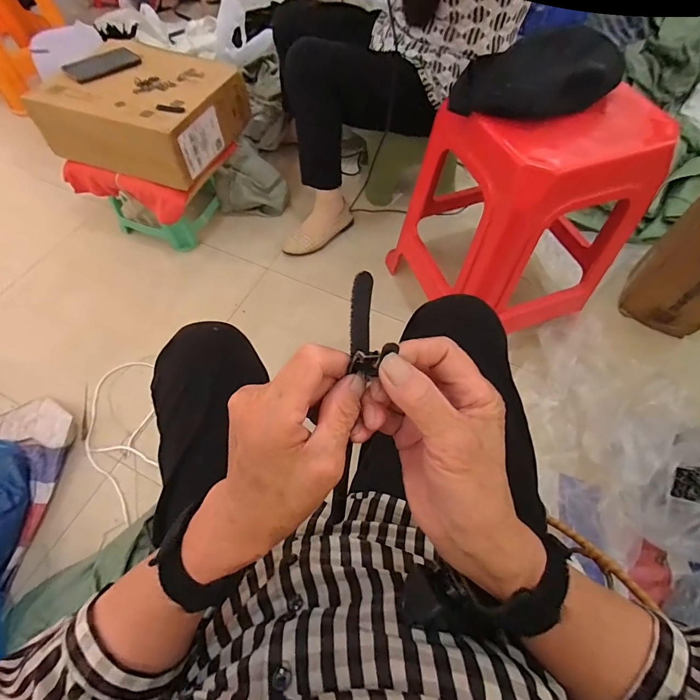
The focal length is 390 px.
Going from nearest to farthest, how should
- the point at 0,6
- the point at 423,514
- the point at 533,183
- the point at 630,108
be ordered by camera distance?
the point at 423,514
the point at 533,183
the point at 630,108
the point at 0,6

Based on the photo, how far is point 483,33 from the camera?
0.847 metres

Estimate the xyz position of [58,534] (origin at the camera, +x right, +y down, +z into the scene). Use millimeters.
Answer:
(-573, 363, 762)

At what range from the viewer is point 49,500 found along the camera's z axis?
778 mm

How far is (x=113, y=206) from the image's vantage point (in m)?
1.137

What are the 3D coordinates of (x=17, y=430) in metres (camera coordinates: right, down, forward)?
(-0.725, 0.175, 0.845)

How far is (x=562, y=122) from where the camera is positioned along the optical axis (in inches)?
25.53

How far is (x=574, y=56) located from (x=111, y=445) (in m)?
1.106

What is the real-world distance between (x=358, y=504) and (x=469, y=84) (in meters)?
0.675

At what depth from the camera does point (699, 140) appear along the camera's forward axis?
1267mm

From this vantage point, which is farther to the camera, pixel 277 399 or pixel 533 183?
pixel 533 183

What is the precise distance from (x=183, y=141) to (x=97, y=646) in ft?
3.000

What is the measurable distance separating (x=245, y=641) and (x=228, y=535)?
124 millimetres

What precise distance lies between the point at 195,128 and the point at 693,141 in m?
1.532

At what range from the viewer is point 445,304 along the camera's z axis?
0.482m

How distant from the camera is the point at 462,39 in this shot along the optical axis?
851 mm

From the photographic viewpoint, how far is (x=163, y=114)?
825 mm

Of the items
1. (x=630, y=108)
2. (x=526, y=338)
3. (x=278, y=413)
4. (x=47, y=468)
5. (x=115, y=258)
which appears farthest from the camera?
(x=115, y=258)

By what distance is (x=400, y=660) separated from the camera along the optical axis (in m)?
0.224

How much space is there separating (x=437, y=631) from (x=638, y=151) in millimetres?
708

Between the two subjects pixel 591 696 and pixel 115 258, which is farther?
pixel 115 258

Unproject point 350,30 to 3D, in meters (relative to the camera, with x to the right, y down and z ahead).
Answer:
(0.002, -0.823, 0.999)

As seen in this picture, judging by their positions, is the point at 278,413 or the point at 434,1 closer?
the point at 278,413
